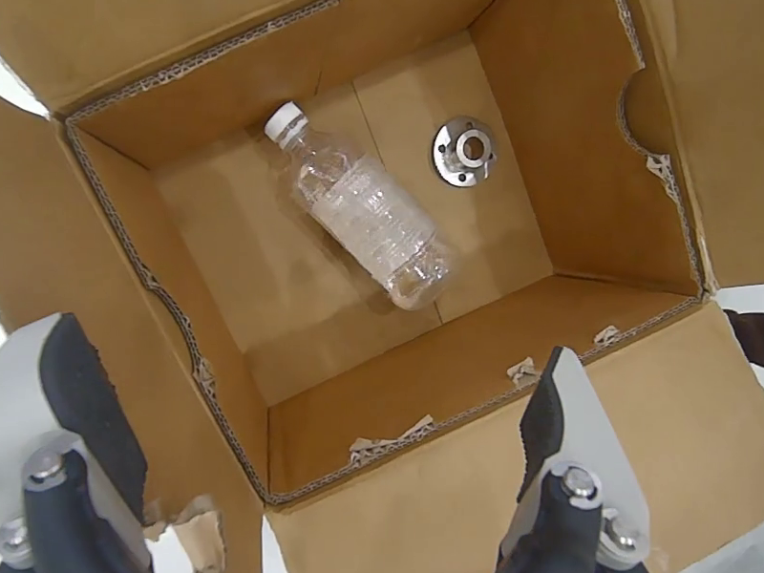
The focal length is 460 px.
**What is the real-world size of the bottle @ (366, 206) at its longest?**
7.3 in

**How much jaw opening does the bottle @ (366, 206) require?**
2.6 in

**distance from camera to the bottle @ (366, 206)?**
13.7 in

**Does the box @ (589, 137) or the flange @ (466, 153) sit farther from the camera?**
The flange

